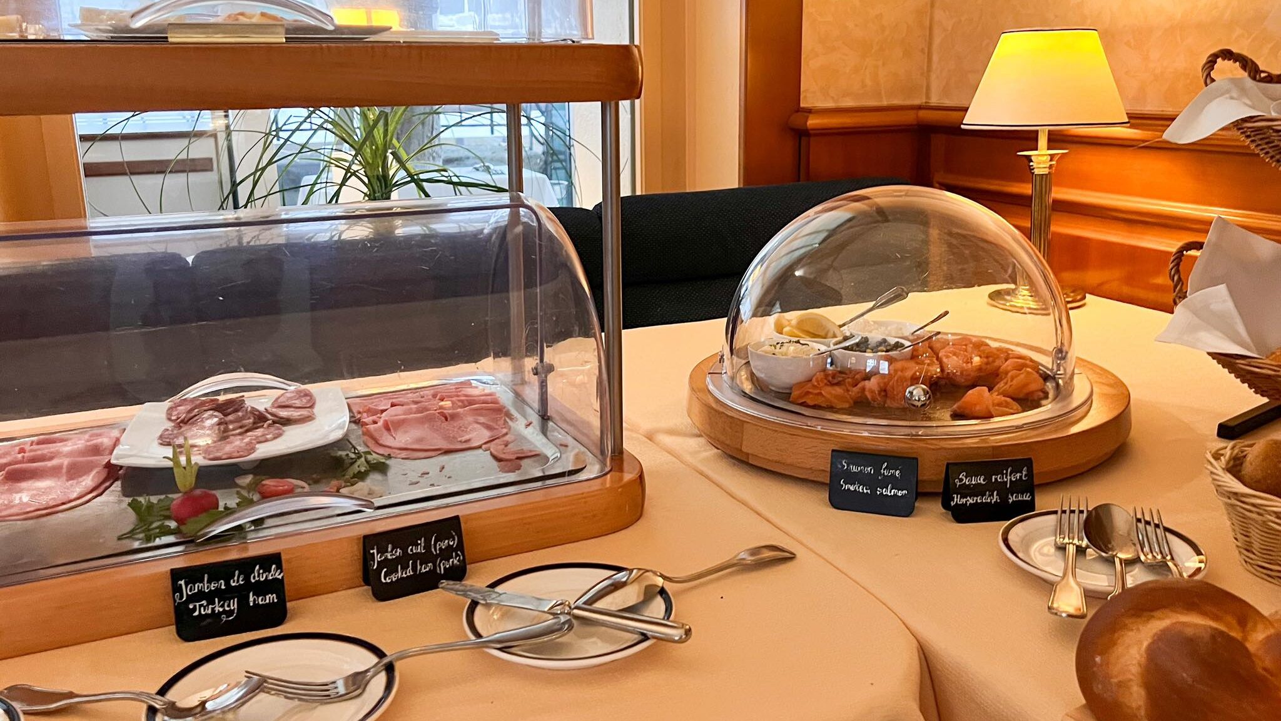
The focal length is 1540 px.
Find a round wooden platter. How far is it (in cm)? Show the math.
Pixel: (931, 452)
Edges: (705, 436), (1124, 436)
Apparent size = 1124 − 705 = 419 px
Physical size ≈ 39.0 cm
Distance from the camera = focal length × physical size / apparent size = 1540 × 39.0 / 419 = 143.3 cm
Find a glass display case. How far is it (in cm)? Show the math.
Pixel: (899, 340)
Edges: (730, 313), (1069, 332)
Apparent size = √((1069 − 730)² + (332 − 313)²) = 340 px
Physical size ≈ 34.6 cm
Distance from the camera = focal length × physical size / apparent size = 1540 × 34.6 / 340 = 156.7 cm
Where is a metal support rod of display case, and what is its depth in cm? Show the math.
Pixel: (611, 273)
Edges: (608, 104), (617, 453)
Apparent size = √((617 − 608)² + (453 − 104)²) = 349 px
Physical size ≈ 30.3 cm
Distance from the camera = focal length × physical size / apparent size = 1540 × 30.3 / 349 = 133.7 cm
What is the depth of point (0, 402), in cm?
124.5
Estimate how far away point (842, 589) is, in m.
1.231
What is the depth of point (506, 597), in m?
1.175
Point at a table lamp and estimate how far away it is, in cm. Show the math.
Pixel: (1043, 106)
Edges: (1027, 311), (1053, 29)
Apparent size = √((1053 − 1027)² + (311 − 29)²) = 283 px
Physical size ≈ 47.6 cm
Distance from the camera = focal length × physical size / apparent size = 1540 × 47.6 / 283 = 259.0 cm
